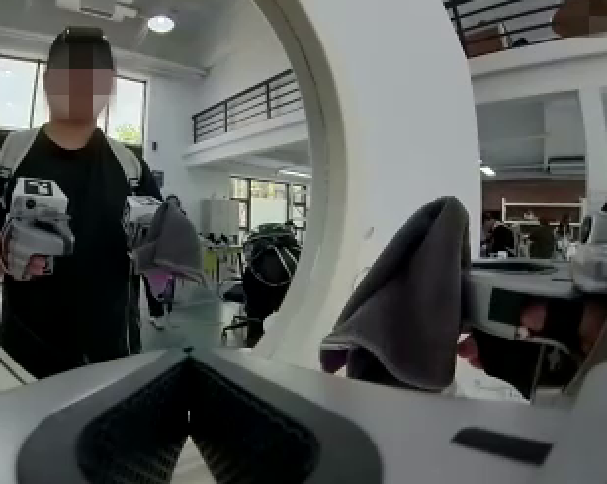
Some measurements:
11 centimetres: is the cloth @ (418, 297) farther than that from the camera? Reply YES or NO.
YES
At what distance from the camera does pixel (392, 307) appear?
Pixel (392, 307) lies at roughly 18.8 centimetres from the camera.
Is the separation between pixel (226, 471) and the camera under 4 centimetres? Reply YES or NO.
NO
